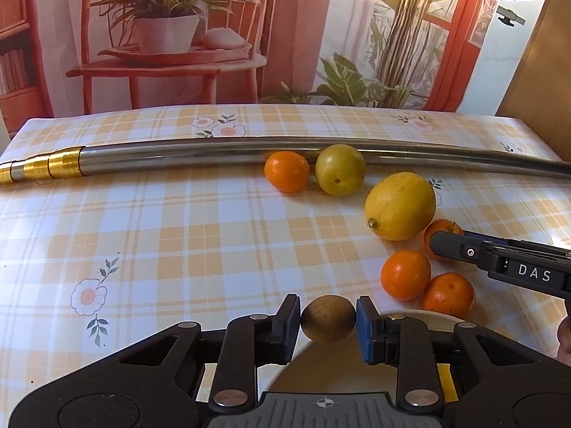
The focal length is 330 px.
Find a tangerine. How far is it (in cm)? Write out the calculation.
Pixel: (287, 170)
Edge pixels: (264, 171), (309, 171)
Apparent size = 309 − 264 = 45 px
Actual size ≈ 3.9 cm
Depth = focal length × actual size ÷ apparent size = 330 × 3.9 ÷ 45 = 28.6 cm
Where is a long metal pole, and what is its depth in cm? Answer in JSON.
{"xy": [188, 152], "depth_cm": 27.5}
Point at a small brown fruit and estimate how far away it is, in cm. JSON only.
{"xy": [328, 318], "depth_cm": 13.1}
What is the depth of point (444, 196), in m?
0.33
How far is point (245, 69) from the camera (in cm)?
62.8
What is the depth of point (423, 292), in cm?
22.6
